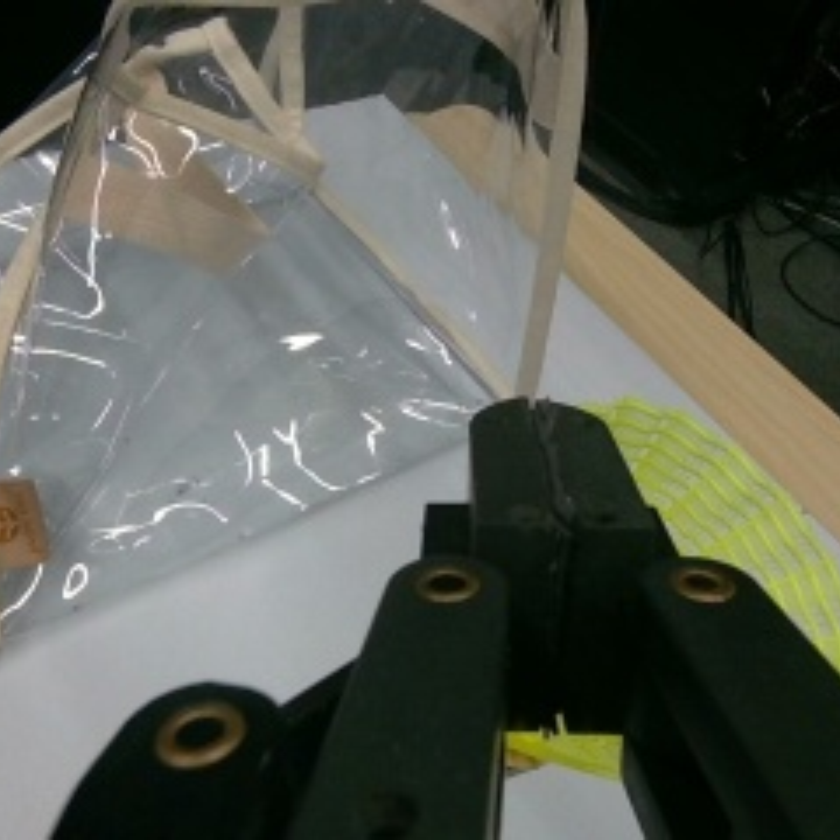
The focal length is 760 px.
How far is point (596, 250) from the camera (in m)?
0.509
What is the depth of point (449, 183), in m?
0.493
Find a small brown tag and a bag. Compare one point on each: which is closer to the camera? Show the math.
Small brown tag: at (12, 502), depth ≈ 26.9 cm
Bag: at (197, 309), depth ≈ 38.3 cm
Compare the depths: 26.9 < 38.3
Closer to the camera: small brown tag
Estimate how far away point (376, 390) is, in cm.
37.2
